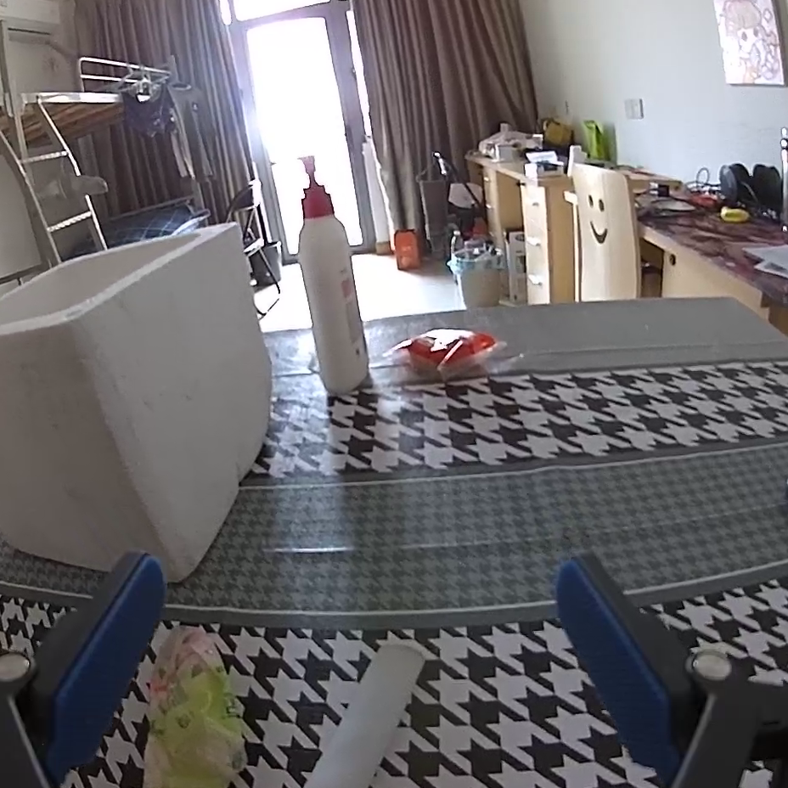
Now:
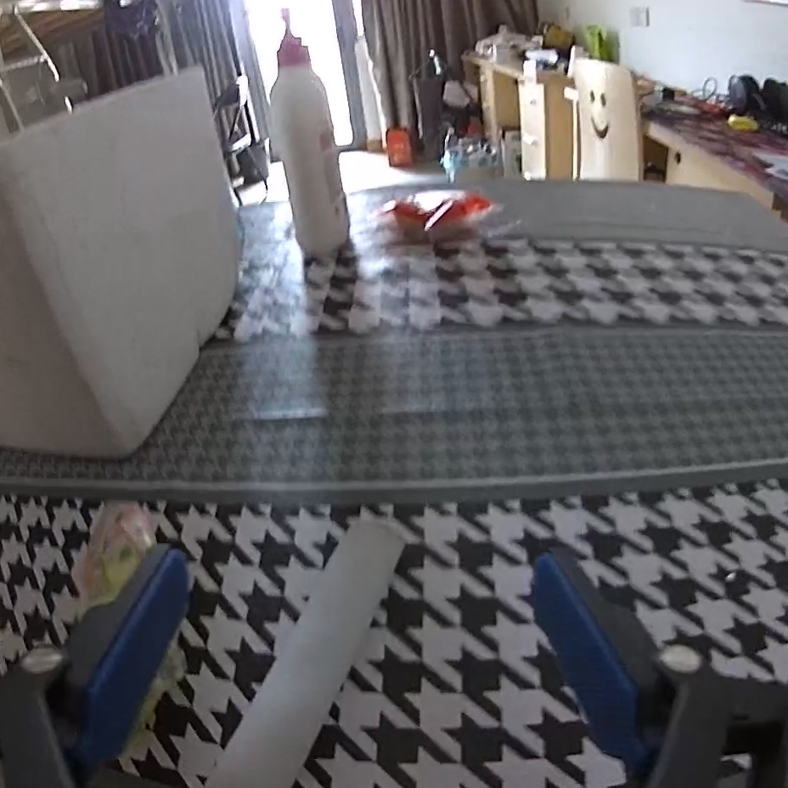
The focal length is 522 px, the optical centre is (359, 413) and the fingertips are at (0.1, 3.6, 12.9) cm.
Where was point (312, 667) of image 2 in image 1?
[351, 757]
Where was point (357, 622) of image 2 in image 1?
[387, 723]
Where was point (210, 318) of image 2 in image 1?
[247, 454]
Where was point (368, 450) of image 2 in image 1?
[393, 582]
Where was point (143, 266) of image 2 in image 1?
[195, 416]
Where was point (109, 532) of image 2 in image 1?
[180, 652]
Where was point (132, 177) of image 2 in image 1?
[184, 336]
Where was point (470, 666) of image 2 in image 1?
[478, 754]
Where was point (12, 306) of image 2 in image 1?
[84, 453]
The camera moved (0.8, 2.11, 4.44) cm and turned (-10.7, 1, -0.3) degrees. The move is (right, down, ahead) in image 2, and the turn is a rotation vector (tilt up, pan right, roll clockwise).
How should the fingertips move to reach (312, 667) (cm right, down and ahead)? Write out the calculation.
In image 1: (351, 757)
Lens distortion: too large to triangulate
Depth by eye ≈ 15.0 cm
Right of the camera ≈ -1.5 cm
Down from the camera ≈ 8.0 cm
From the fingertips = (right, down, depth) − fingertips = (-1.5, 8.0, 15.0) − (0.1, 3.6, 12.9) = (-1.6, 4.4, 2.1) cm
Between the fingers? no
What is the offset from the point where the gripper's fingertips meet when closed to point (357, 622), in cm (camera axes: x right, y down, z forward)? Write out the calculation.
In image 1: (387, 723)
Lens distortion: too large to triangulate
Depth by eye ≈ 16.2 cm
Right of the camera ≈ 0.0 cm
Down from the camera ≈ 6.9 cm
From the fingertips = (right, down, depth) − fingertips = (0.0, 6.9, 16.2) − (0.1, 3.6, 12.9) = (-0.1, 3.3, 3.3) cm
Between the fingers? no
